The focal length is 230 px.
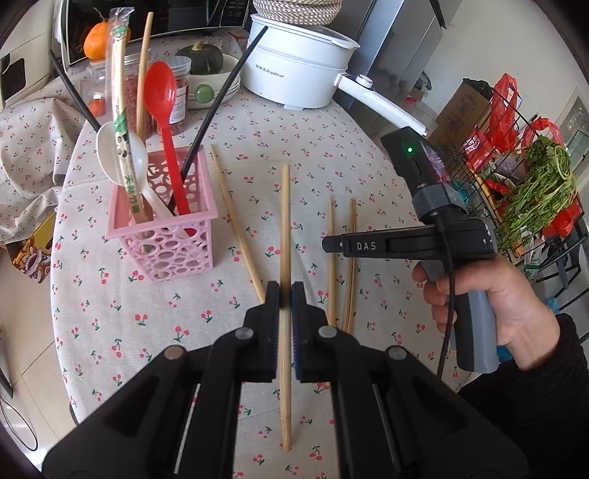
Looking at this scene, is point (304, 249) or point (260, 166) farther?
point (260, 166)

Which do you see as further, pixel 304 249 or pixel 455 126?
pixel 455 126

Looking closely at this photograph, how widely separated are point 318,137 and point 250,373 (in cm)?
40.6

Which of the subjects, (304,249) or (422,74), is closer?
(304,249)

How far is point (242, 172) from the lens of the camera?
0.983 ft

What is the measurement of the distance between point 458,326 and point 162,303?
26.4 centimetres

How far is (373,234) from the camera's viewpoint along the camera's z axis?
0.159 metres

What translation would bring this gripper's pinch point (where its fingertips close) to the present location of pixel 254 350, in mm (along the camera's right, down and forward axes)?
(-11, 8, -57)

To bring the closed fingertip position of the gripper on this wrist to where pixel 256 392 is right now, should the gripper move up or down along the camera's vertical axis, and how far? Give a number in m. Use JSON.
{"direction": "down", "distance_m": 0.111}

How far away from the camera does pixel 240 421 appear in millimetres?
147

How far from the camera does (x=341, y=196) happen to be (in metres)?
0.326

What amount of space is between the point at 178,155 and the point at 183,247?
7.5 centimetres

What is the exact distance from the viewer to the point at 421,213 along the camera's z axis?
0.451 feet

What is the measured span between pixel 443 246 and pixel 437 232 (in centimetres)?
1.0

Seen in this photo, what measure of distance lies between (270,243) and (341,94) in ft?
1.768

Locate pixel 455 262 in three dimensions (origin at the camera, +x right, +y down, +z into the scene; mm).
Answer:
(122, 22, 127)

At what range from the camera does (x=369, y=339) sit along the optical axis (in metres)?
0.220

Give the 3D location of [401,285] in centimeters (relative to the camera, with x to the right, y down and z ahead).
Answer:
(15.7, 7.1, 26.9)

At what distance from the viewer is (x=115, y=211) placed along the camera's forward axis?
0.396 ft

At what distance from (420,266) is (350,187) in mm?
205

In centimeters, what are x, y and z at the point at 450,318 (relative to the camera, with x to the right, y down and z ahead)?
(11.3, 5.9, 11.6)

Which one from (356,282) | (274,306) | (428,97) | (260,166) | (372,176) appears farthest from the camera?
(428,97)

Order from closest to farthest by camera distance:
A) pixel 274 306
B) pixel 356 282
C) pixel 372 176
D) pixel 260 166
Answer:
1. pixel 274 306
2. pixel 356 282
3. pixel 260 166
4. pixel 372 176

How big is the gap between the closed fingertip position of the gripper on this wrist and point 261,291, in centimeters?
9.3

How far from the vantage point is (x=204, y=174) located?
0.155m

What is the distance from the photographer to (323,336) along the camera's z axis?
7.5 cm

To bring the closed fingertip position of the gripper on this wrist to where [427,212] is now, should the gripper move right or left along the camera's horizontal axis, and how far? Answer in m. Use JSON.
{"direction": "right", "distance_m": 0.098}
